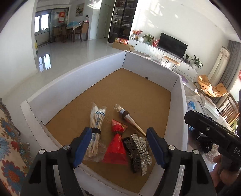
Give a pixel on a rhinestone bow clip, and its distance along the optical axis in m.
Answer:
(139, 152), 0.153 m

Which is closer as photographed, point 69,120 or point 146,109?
point 69,120

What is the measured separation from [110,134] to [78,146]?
155 mm

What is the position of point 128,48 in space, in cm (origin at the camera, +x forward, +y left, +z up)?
(240.3, -32.4, 167.7)

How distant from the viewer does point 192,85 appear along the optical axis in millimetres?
1931

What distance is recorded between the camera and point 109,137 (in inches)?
8.58

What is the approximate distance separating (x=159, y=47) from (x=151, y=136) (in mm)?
3107

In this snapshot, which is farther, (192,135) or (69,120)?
(192,135)

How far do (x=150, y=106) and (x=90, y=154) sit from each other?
0.250 metres

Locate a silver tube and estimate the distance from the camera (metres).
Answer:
(131,120), 0.229 metres

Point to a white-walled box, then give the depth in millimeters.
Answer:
(177, 96), 277 millimeters

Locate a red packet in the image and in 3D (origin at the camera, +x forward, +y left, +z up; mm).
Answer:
(116,145), at (165, 2, -76)

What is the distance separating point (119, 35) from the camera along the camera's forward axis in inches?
100.69

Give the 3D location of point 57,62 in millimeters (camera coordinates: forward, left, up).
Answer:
(1576, 1327, 931)

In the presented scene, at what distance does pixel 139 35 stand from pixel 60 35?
358.1 centimetres

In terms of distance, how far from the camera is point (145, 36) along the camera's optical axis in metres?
2.272

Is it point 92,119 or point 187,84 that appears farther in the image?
point 187,84

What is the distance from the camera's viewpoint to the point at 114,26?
2.417 meters

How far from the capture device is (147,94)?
0.357 m

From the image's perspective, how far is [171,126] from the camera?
0.224 m

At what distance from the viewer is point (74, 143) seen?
7.7 centimetres

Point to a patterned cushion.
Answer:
(9, 143)
